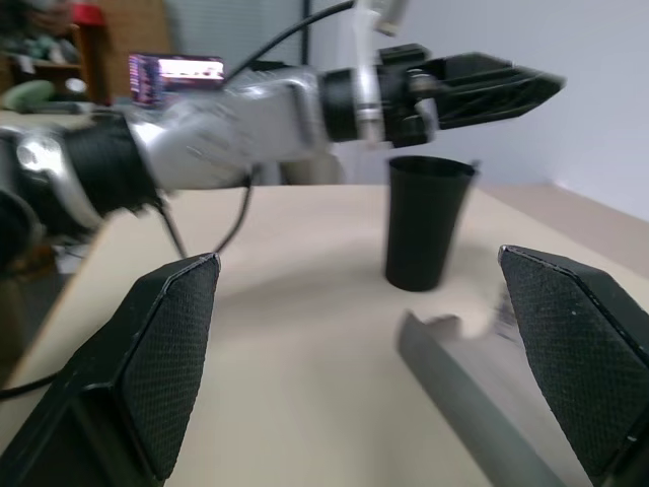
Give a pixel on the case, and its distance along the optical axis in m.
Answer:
[462,391], 0.235 m

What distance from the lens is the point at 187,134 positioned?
0.748ft

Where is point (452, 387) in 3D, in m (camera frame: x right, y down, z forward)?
(0.081, 0.088, 0.243)

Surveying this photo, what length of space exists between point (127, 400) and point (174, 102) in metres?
0.214

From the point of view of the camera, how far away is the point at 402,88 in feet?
0.786

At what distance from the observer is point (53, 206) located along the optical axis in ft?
0.707

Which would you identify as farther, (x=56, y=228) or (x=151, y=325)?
(x=56, y=228)

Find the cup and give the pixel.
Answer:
(426,226)

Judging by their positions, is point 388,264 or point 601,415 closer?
point 601,415

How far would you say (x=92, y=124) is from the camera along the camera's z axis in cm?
23.1

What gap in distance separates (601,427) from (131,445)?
0.246 feet

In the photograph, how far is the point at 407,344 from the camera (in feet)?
0.939

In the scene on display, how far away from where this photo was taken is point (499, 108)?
0.241 meters

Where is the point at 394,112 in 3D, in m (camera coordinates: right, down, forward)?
(0.045, -0.079, 0.243)

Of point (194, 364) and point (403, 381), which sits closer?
point (194, 364)

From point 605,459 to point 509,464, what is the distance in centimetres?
16.9

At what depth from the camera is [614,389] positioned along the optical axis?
63mm

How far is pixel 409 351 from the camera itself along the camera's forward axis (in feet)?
0.931

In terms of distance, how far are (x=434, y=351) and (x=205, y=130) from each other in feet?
0.644
